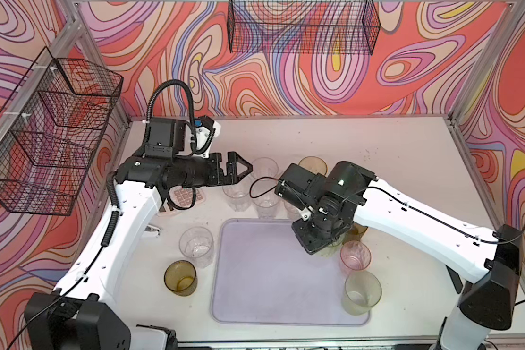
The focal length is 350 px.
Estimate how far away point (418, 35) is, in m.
1.04
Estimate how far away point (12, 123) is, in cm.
69.4
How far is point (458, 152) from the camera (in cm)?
114.7
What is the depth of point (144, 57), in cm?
107.8
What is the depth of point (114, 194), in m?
0.50
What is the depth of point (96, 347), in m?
0.40
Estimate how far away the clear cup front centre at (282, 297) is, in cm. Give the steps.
Edge pixels: (269, 284), (295, 310)
Actual span ≈ 8.6 cm
Span in the image = √((295 - 269)² + (310 - 284)²) = 37 px
Depth = focal length · actual span / span in the image = 350 · 8.6 / 37 = 81.4 cm
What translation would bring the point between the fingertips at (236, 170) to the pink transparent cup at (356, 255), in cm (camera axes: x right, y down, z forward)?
29.6, 22.4, 10.6
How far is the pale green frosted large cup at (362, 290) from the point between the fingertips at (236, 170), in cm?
42.2
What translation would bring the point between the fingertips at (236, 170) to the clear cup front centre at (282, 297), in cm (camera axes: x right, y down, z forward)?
10.4, 31.3, 5.6
